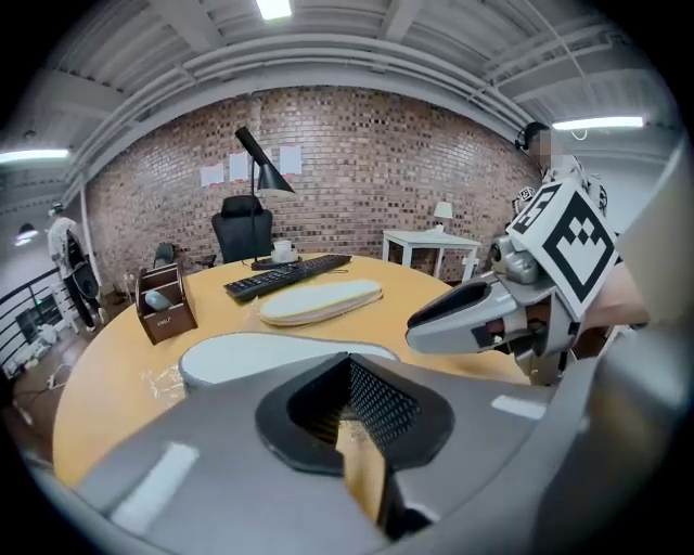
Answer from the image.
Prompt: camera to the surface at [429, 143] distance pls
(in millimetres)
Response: about 1477 mm

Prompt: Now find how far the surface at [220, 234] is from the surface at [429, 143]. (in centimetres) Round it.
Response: about 237 cm

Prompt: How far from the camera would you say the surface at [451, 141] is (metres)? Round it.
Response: about 1.48 m

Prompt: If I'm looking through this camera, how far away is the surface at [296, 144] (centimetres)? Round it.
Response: about 136 cm

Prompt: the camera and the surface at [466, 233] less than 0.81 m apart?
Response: no

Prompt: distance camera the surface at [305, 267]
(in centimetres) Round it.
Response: about 51 cm

